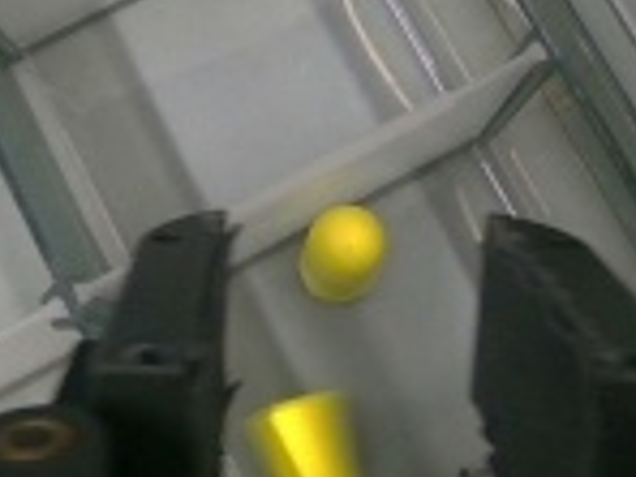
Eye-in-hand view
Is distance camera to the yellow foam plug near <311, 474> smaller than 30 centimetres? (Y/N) Y
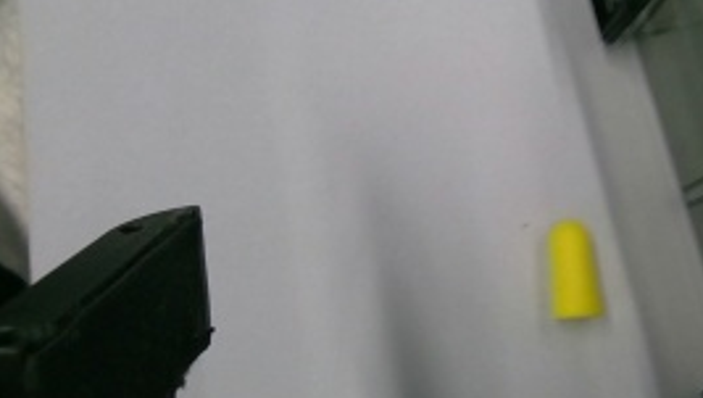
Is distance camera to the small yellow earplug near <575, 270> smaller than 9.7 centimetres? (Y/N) N
